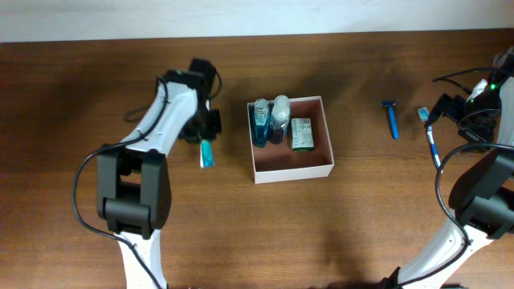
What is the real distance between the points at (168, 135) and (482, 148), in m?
0.641
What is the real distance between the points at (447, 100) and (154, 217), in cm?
66.2
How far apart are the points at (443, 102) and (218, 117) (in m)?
0.497
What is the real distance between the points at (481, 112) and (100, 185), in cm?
70.3
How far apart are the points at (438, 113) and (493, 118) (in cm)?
10.5
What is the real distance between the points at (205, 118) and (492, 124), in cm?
60.7
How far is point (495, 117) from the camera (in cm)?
71.2
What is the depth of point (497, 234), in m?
0.546
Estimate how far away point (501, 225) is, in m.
0.537
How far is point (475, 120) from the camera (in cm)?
73.5
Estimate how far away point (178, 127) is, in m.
0.616
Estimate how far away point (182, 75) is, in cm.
65.9
